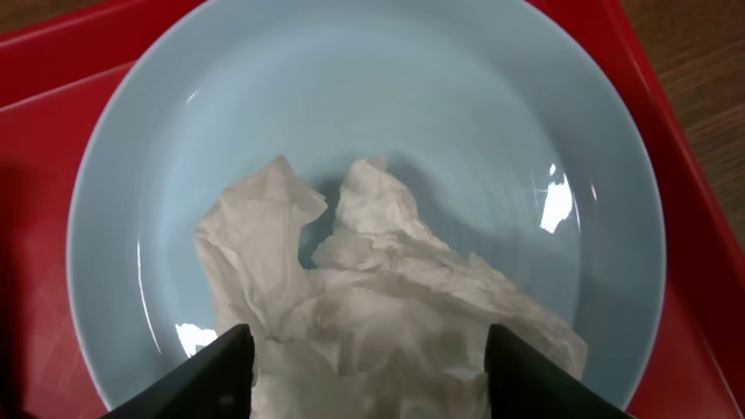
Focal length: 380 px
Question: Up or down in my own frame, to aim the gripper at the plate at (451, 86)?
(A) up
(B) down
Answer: (A) up

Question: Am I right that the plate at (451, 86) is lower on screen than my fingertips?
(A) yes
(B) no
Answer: (B) no

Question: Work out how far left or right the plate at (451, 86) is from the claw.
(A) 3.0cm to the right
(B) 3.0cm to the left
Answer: (A) 3.0cm to the right

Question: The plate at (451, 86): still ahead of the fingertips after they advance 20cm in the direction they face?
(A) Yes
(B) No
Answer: (B) No

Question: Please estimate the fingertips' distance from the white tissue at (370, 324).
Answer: 0.6cm

